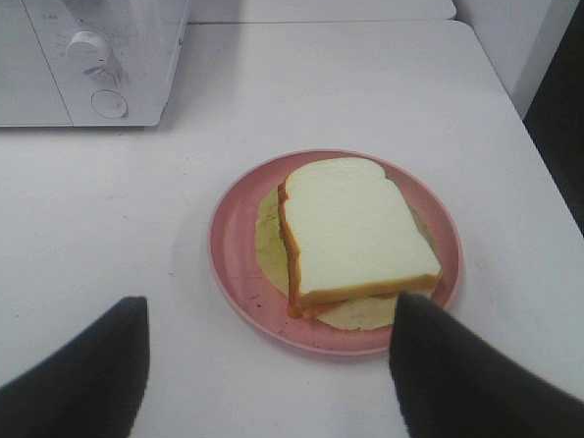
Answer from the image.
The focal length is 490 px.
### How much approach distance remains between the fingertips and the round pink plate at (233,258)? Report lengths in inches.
~10.6 in

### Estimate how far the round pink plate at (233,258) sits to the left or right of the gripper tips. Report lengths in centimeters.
left: 2.5 cm

